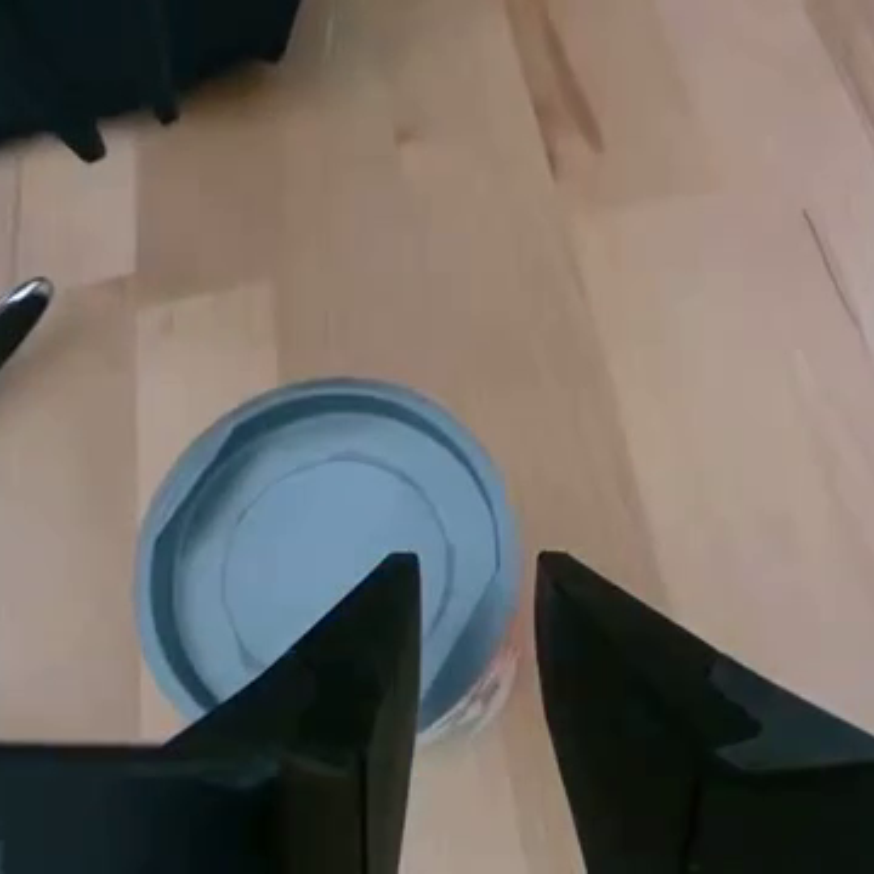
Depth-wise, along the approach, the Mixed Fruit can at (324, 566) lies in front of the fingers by 2 centimetres.
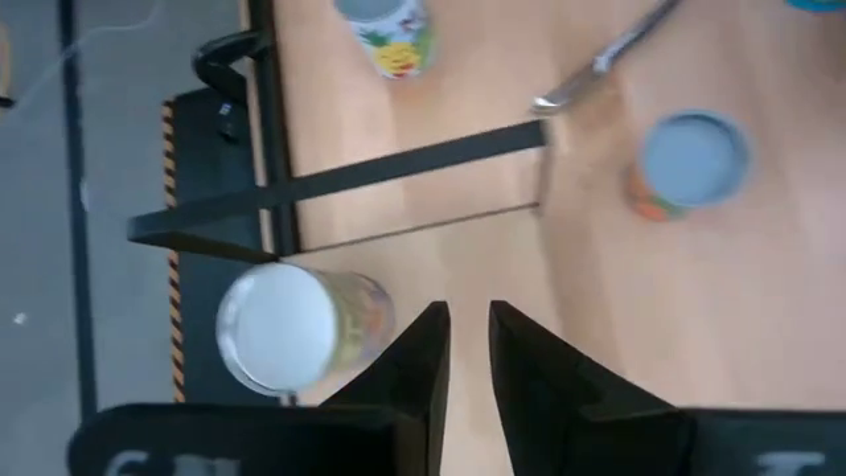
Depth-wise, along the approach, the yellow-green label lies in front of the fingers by 11 centimetres.
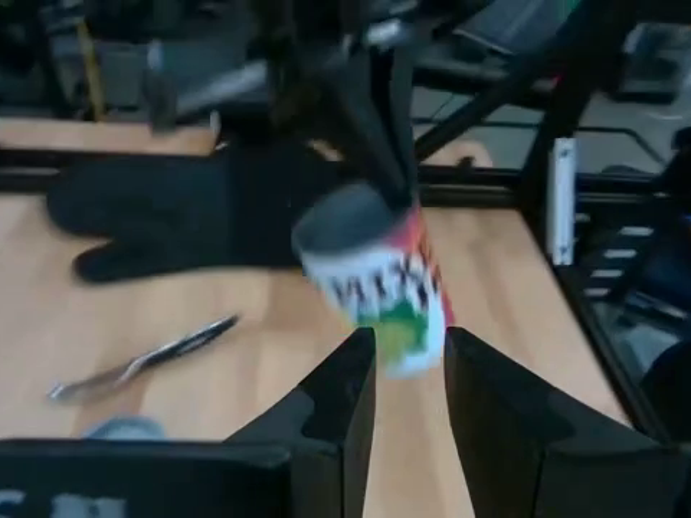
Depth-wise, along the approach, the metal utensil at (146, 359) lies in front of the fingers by 25 centimetres.
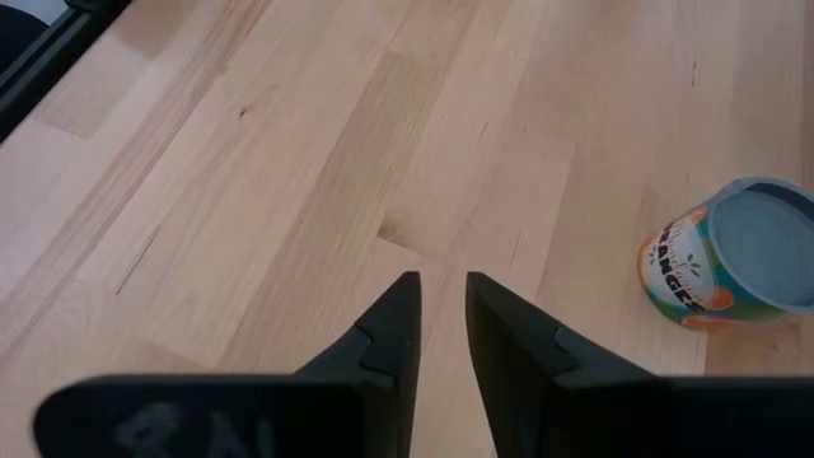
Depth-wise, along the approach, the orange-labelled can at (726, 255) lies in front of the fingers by 7 centimetres.
